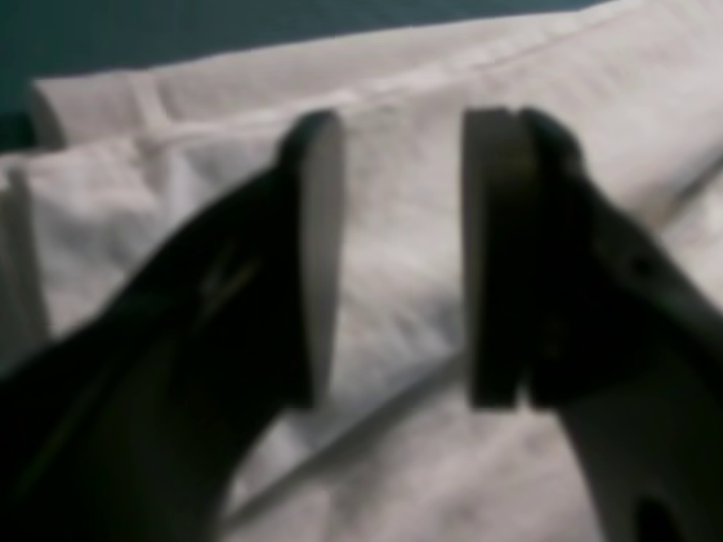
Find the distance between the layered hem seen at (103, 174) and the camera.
Around 17.9 centimeters.
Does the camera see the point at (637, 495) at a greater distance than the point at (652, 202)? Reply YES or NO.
NO
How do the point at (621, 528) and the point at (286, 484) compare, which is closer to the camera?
I'd say the point at (621, 528).
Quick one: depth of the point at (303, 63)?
It's about 23.0 centimeters away.
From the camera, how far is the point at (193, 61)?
Somewhere near 23.1 centimeters.
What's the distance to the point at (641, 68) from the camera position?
The camera is 27.4 centimeters from the point at (641, 68).
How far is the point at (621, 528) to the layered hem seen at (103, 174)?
Close to 14.6 centimeters.
